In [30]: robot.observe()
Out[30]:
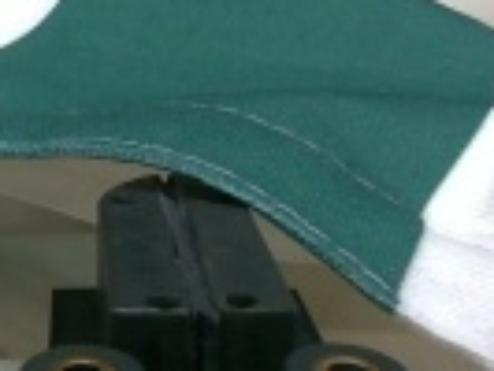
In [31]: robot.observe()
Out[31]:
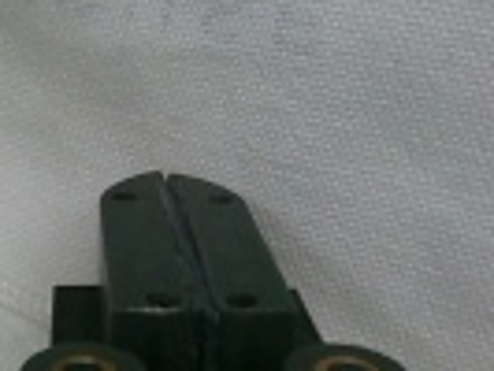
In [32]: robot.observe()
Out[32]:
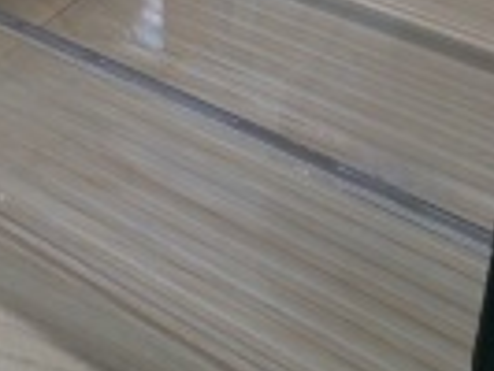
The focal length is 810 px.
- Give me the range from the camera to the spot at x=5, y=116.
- 24.6 cm
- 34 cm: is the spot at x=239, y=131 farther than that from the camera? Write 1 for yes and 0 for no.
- 0
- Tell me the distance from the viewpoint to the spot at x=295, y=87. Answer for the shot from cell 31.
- 10.7 cm
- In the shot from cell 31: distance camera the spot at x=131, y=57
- 11.3 cm
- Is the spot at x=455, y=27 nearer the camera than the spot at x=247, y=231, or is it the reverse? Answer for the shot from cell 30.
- The spot at x=247, y=231
